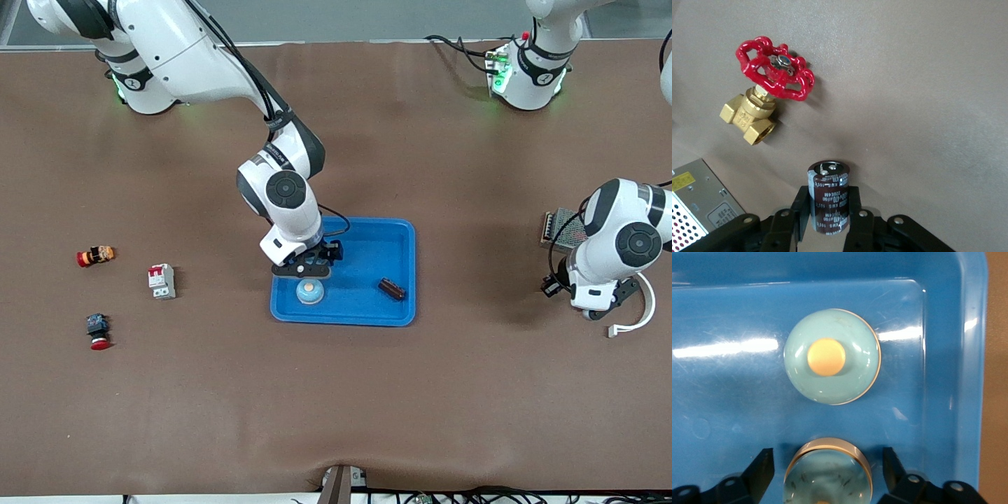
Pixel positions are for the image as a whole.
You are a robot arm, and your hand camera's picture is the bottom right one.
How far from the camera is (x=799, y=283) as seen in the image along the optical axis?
0.144m

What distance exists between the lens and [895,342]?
14.4cm

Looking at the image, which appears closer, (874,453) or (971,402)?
(971,402)

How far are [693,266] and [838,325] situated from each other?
10.6 centimetres

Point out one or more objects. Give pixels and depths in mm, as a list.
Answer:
- bell (832,356): 104 mm

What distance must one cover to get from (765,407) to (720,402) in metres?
0.036

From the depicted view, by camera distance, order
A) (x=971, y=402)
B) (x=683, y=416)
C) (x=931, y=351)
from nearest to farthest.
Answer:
1. (x=971, y=402)
2. (x=931, y=351)
3. (x=683, y=416)

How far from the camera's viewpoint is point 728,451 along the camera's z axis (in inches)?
6.31

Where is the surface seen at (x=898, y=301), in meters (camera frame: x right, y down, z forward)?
(0.040, -0.054, 0.141)

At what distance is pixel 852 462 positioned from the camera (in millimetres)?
131

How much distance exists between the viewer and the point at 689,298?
5.91 inches

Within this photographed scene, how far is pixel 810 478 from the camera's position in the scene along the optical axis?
0.123 m

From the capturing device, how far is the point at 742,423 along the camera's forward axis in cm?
15.7

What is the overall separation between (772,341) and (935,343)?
114 millimetres

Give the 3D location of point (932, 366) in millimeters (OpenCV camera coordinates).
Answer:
(62, -8, 136)

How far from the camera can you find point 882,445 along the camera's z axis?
151 millimetres

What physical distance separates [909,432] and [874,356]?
6.7 cm

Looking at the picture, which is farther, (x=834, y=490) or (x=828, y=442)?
(x=828, y=442)
